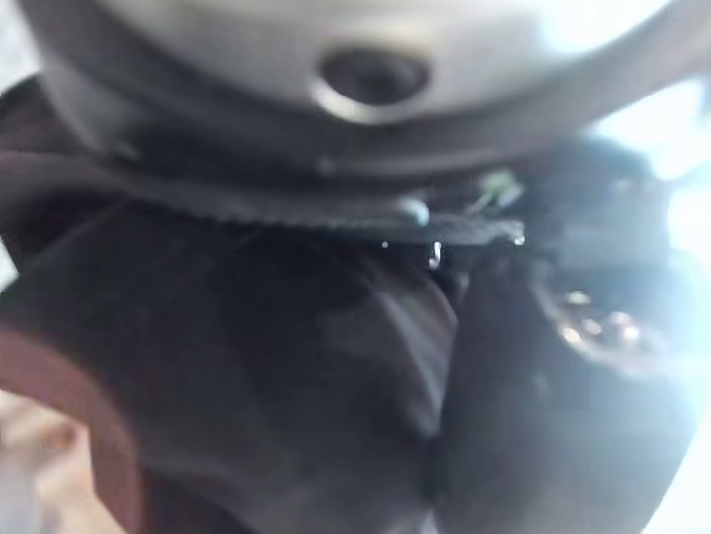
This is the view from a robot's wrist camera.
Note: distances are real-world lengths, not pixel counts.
Query: How much is the distance from the point at x=624, y=198 to the point at x=256, y=228?
Result: 5.6 centimeters or so.
Query: Does the gap between the lens and the point at x=256, y=228 exceed 5 centimeters? Write 1 for yes and 0 for no.
Result: 1
Query: What is the distance between the camera and the point at x=74, y=52?
Result: Looks like 4.5 centimeters.
Query: What distance is the point at x=234, y=130 from the camera at?
Result: I'd estimate 4.9 centimeters.
Query: Depth of the point at x=624, y=198 from the viewer?
Result: That's 4.2 centimeters.
Query: Report the point-to-point distance between the point at x=460, y=383 and the point at x=234, y=130.
Result: It's about 4.7 centimeters.
